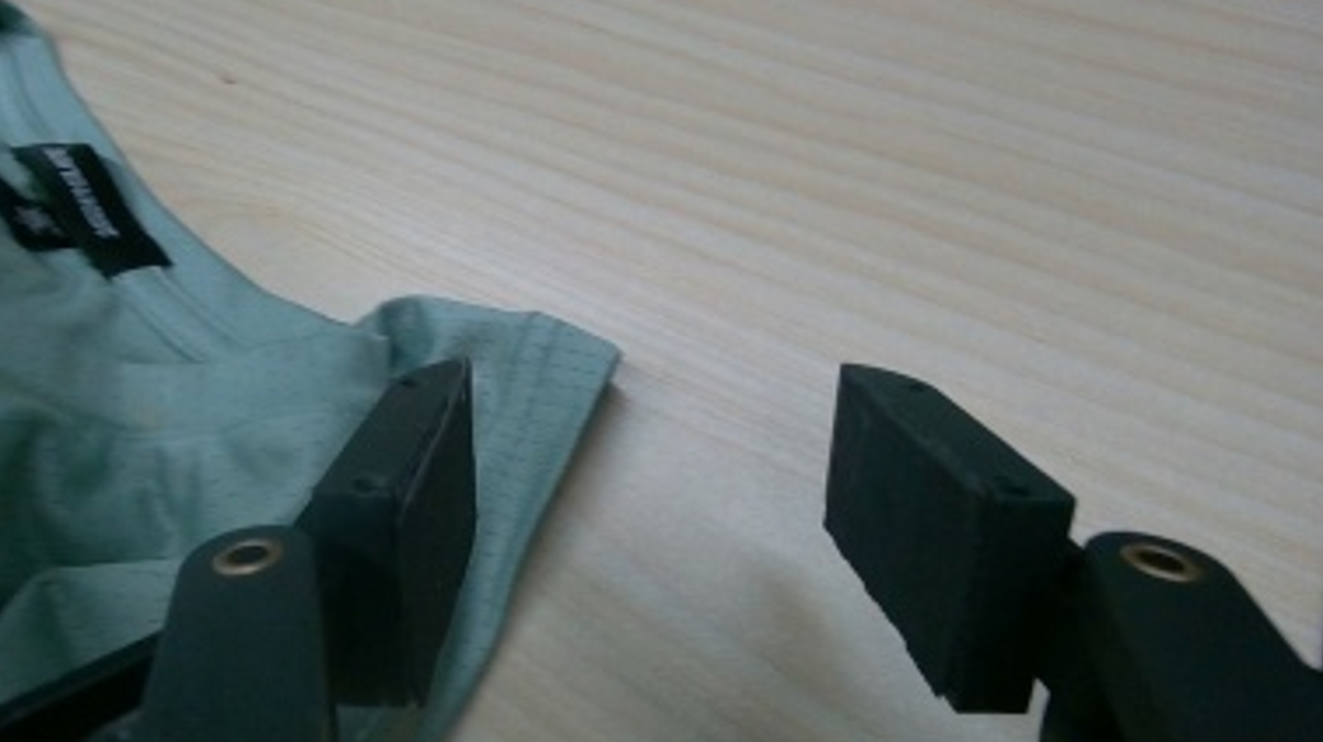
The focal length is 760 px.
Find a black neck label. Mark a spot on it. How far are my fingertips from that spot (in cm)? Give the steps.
Where the fingertips would meet: at (647, 411), depth: about 11.2 cm
Black neck label: at (85, 201), depth: about 17.2 cm
Ahead = object depth - fingertip depth = 17.2 - 11.2 = 6.0 cm
Right of the fingertips: about -12.3 cm
Down from the fingertips: about -4.4 cm
Total distance = sqrt(ahead^2 + right^2 + down^2) = sqrt(6.0^2 + (-12.3)^2 + (-4.4)^2) = 14.4 cm
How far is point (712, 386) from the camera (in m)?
0.142
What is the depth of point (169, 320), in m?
0.156
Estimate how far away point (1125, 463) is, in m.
0.128
